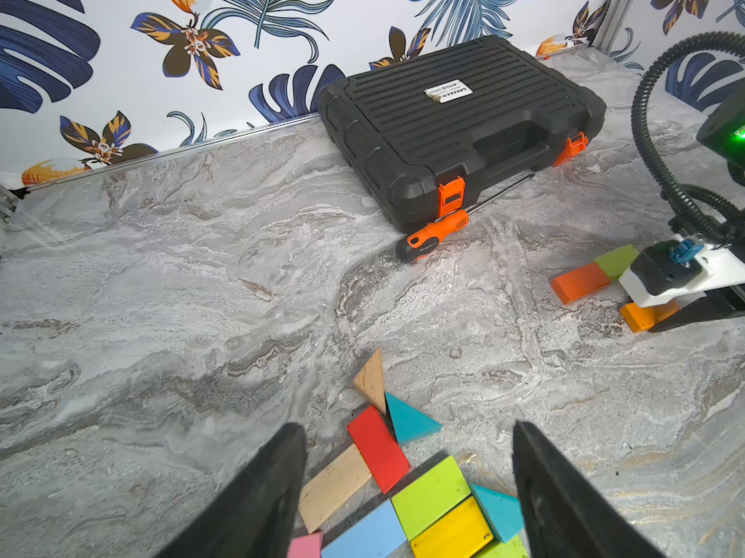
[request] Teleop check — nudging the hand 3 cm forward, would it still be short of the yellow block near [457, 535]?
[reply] Yes.
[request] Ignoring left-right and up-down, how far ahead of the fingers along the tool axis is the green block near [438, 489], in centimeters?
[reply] About 8.9 cm.
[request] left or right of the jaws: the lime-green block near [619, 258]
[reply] Right.
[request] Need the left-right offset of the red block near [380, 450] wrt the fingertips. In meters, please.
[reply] 0.025 m to the left.
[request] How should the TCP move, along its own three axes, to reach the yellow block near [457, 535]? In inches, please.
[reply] 1.5 in to the right; 7.8 in down; 2.5 in forward.
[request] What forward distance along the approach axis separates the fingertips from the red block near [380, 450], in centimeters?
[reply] About 11.2 cm.
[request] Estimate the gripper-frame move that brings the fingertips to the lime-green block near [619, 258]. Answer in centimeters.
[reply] 25.5 cm to the right; 7.8 cm down; 27.8 cm forward.
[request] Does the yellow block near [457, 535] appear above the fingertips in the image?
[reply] No.
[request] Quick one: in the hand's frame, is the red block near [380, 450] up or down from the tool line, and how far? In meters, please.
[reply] 0.171 m down.
